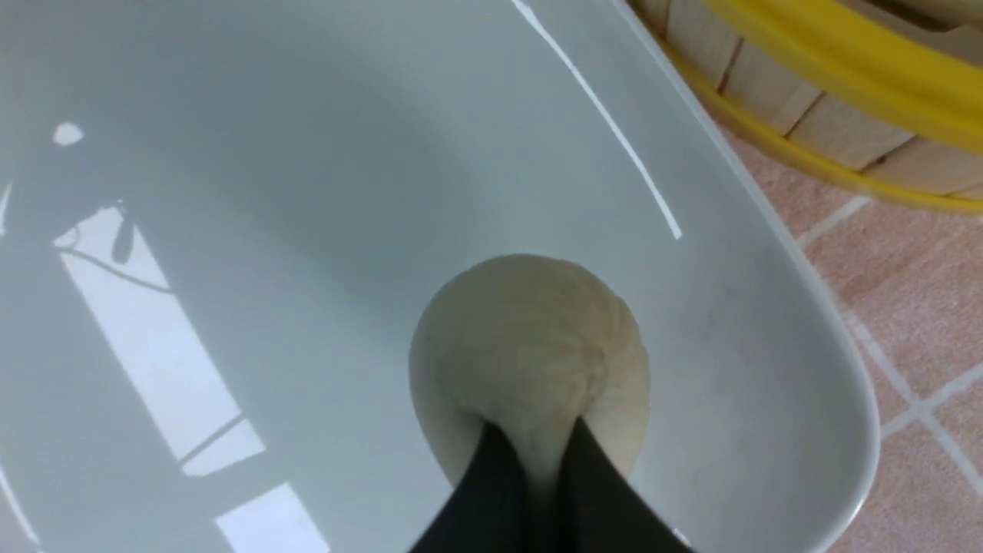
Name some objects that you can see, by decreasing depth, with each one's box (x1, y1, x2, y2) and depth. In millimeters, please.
- white tray: [0, 0, 878, 553], 205 mm
- yellow wooden basket: [630, 0, 983, 214], 122 mm

